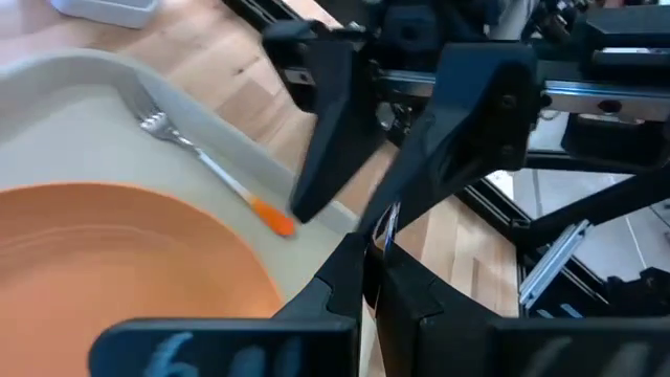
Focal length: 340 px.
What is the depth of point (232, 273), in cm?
26.8
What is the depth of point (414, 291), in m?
0.068
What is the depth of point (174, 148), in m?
0.315
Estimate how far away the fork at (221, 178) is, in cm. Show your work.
Physical size ≈ 20.5 cm
Endpoints: (122, 88), (285, 236)
Apparent size = sqrt((285 - 122)^2 + (236 - 88)^2) = 220 px
Distance = focal length * physical size / apparent size = 340 * 20.5 / 220 = 31.7 cm
